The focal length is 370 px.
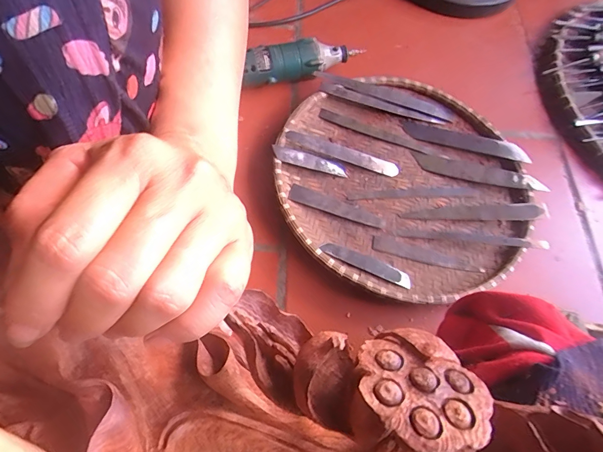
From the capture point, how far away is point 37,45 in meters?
0.122

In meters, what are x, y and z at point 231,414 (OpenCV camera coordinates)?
(-0.032, 0.085, 0.168)

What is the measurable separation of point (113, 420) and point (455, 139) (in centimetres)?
53.2

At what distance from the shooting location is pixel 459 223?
481 millimetres

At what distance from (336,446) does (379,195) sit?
0.370 m

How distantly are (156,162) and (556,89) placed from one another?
2.101 feet

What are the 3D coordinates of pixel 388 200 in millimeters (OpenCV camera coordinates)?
(116, -34, 493)

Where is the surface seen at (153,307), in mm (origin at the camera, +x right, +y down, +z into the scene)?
(-47, 26, 118)

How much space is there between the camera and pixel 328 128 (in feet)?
1.764

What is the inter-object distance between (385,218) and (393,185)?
0.175ft

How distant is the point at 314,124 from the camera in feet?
1.746

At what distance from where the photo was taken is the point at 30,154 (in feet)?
0.563

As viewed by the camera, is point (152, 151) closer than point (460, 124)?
Yes

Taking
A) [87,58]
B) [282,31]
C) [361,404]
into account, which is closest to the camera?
[361,404]

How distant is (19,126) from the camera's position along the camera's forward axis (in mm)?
150

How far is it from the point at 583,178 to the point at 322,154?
0.364 m

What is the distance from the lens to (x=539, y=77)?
1.956 feet

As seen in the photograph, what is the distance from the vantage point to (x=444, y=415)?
0.112 m

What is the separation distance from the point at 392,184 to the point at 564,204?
22.6 cm

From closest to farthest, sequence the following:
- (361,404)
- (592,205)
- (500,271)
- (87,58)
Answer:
(361,404), (87,58), (500,271), (592,205)

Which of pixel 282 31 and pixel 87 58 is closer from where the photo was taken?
pixel 87 58

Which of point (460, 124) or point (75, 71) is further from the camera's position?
point (460, 124)

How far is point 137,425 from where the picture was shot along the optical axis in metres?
0.156
